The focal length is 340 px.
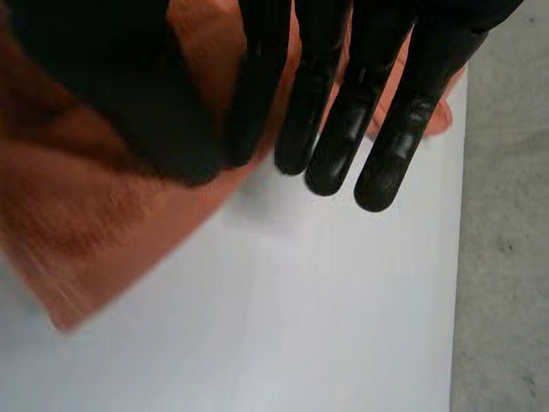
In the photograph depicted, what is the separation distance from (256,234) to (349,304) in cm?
12.9

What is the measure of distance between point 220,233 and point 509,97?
673mm

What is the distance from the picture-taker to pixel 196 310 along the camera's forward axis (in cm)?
15.9

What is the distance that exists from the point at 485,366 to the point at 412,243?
1.089 ft

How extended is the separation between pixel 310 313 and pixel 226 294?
0.081m

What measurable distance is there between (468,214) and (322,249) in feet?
1.621

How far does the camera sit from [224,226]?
0.556ft

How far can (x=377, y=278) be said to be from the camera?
0.316 m

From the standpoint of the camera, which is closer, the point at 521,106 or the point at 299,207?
the point at 299,207

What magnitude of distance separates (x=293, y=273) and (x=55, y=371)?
0.444 feet

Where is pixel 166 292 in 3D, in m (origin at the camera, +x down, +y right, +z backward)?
(0.039, -0.045, -0.146)

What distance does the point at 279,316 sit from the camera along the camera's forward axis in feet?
0.675

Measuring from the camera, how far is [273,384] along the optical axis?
0.203 meters

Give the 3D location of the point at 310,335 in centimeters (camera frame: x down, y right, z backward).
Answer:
(9.1, 2.7, -23.2)

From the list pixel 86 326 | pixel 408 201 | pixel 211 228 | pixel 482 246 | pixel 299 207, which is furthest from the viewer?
pixel 482 246

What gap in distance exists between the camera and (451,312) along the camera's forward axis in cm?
57.3

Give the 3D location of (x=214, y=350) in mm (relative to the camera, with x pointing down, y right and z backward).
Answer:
(73, -28, -168)

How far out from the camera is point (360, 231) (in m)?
0.286

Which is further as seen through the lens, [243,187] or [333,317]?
[333,317]

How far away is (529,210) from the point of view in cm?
55.8

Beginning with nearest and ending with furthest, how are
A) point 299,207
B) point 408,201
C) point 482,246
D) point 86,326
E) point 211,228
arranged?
1. point 86,326
2. point 211,228
3. point 299,207
4. point 408,201
5. point 482,246

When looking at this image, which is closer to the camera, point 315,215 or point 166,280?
point 166,280

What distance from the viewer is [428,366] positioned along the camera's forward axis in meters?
0.466
